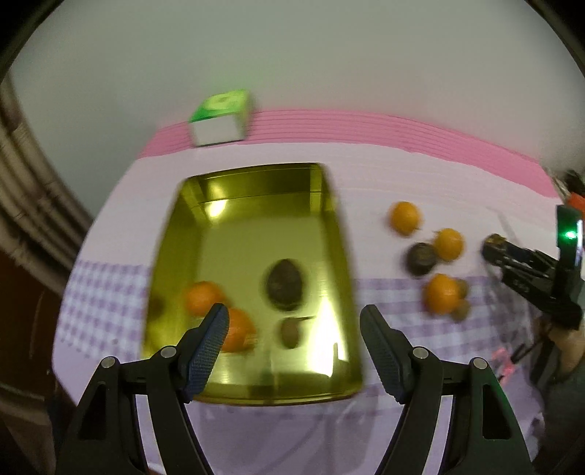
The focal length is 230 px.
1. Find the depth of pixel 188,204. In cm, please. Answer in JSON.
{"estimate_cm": 25.3}
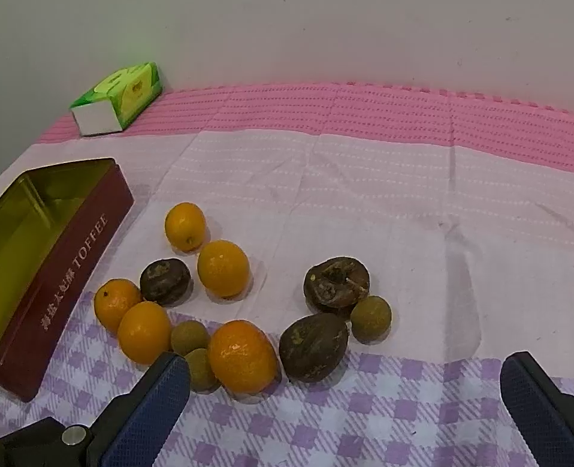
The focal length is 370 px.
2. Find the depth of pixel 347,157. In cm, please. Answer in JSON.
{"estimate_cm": 35.7}
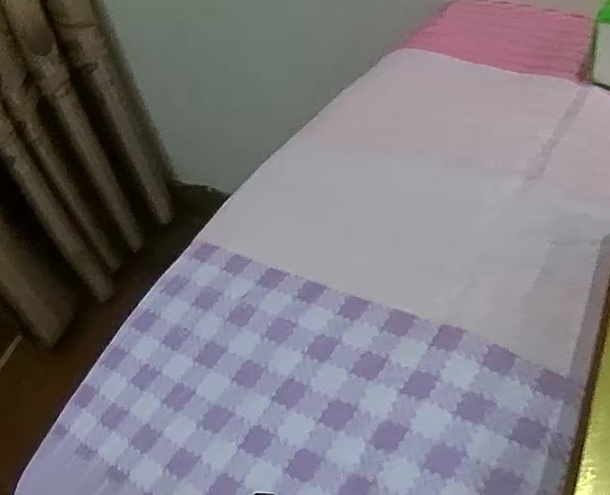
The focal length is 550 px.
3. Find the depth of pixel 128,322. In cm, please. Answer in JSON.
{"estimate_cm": 29.7}
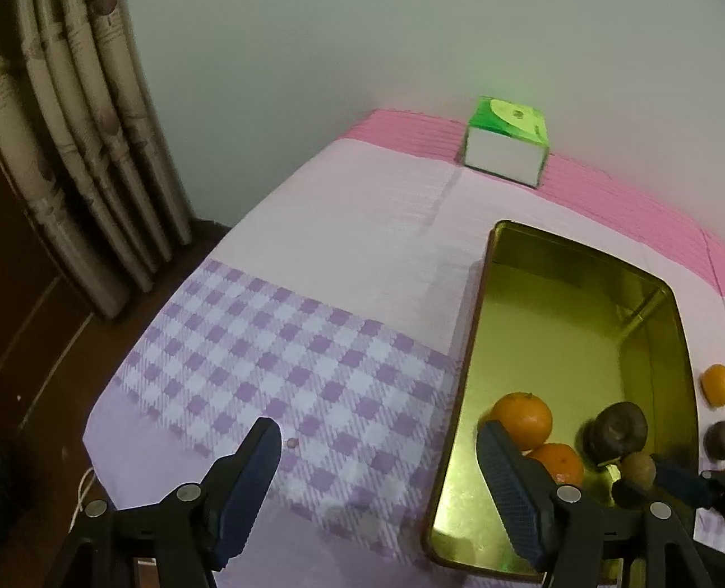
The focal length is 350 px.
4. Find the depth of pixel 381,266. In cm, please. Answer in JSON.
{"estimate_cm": 27.9}
